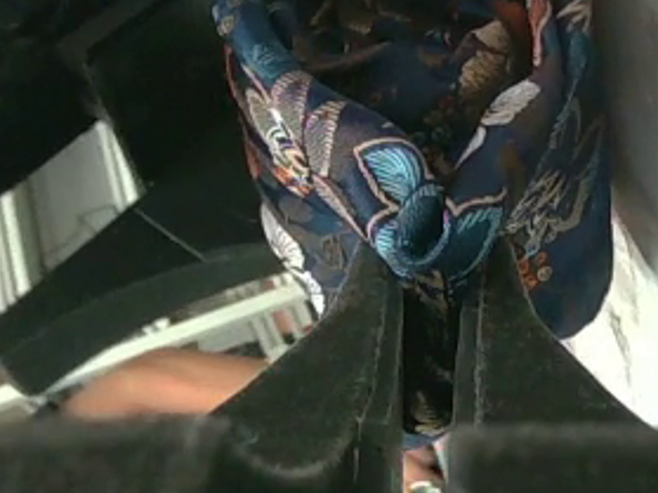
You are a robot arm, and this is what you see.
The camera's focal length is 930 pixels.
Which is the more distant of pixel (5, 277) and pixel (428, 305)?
Pixel (5, 277)

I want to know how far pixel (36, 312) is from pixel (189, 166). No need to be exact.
~5 cm

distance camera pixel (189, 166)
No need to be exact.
~23 cm

